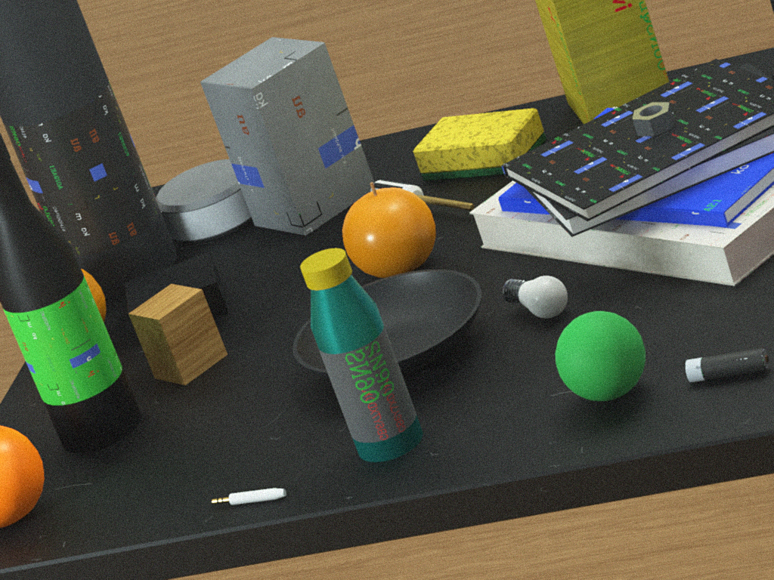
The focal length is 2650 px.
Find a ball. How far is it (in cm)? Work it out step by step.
Location: (600, 356)
Edge pixels: (555, 356), (645, 356)
Size in pixels = 645 − 555 = 90 px
Real size ≈ 5.6 cm
Depth = focal length × real size ÷ size in pixels = 2650 × 5.6 ÷ 90 = 164.9 cm
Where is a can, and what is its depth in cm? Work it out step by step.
Location: (203, 203)
Edge pixels: (163, 218), (240, 189)
Size in pixels = √((240 − 163)² + (218 − 189)²) = 82 px
Real size ≈ 6.7 cm
Depth = focal length × real size ÷ size in pixels = 2650 × 6.7 ÷ 82 = 216.5 cm
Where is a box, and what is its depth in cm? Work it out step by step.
Location: (289, 134)
Edge pixels: (256, 47), (323, 223)
Size in pixels = √((323 − 256)² + (223 − 47)²) = 188 px
Real size ≈ 14.9 cm
Depth = focal length × real size ÷ size in pixels = 2650 × 14.9 ÷ 188 = 210.0 cm
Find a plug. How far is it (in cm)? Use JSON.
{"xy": [252, 496], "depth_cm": 170.1}
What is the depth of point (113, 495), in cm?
177.6
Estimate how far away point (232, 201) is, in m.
2.103
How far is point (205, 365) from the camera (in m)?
1.903
